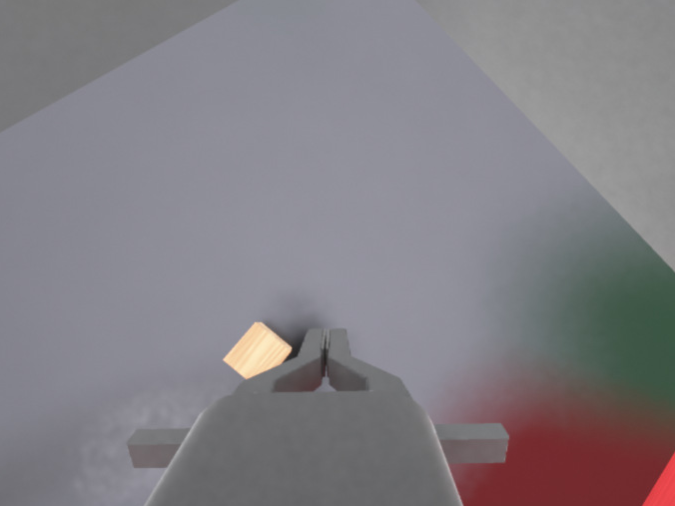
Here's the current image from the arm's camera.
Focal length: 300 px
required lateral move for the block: left
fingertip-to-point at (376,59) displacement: right 4.0 cm / up 19.3 cm / forward 19.4 cm
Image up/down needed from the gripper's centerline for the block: down
